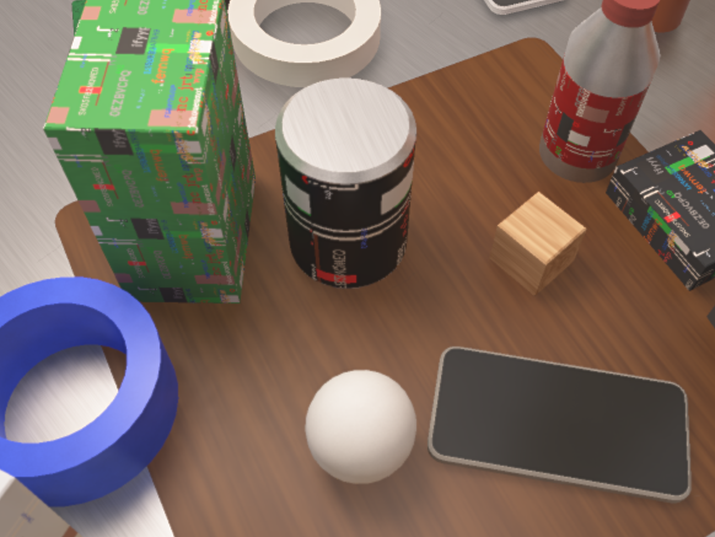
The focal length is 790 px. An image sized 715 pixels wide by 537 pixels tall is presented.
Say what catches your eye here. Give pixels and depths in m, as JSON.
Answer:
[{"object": "bottle", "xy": [602, 82], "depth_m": 0.453}, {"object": "phone", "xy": [562, 424], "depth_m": 0.428}, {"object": "block", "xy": [536, 242], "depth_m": 0.457}]

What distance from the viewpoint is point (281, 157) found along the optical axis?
0.408m

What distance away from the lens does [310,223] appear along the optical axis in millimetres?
432

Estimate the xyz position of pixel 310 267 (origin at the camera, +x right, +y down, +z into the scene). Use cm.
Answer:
(-2.8, -0.1, 47.4)

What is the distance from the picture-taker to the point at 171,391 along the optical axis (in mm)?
431

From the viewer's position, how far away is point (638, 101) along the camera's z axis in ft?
1.543

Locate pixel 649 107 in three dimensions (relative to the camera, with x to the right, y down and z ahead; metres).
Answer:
(0.215, -0.118, 0.567)

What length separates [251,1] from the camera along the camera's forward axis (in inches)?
23.28

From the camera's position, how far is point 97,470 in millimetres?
393

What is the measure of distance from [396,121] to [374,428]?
0.157m

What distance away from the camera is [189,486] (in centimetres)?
42.1

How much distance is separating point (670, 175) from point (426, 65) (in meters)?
0.199

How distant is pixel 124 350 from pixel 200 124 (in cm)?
16.1

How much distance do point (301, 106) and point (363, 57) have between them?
0.179 m

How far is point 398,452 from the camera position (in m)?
0.388
